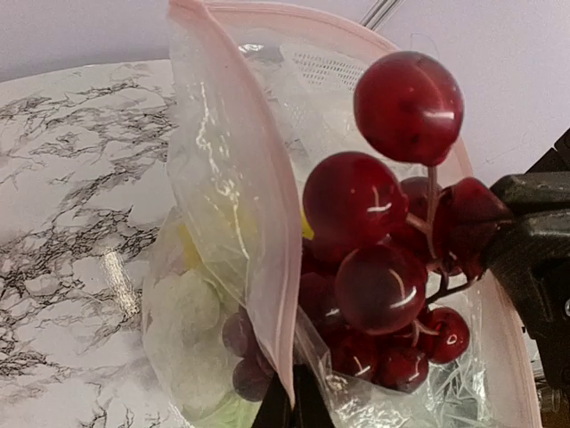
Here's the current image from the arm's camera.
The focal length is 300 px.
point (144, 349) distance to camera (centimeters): 26.2
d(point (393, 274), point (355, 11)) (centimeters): 74.6
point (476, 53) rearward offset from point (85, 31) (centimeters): 17.4
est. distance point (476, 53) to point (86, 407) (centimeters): 86.5
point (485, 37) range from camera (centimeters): 47.1
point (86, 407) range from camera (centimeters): 20.5
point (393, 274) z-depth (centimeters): 7.7
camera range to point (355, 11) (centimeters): 59.6
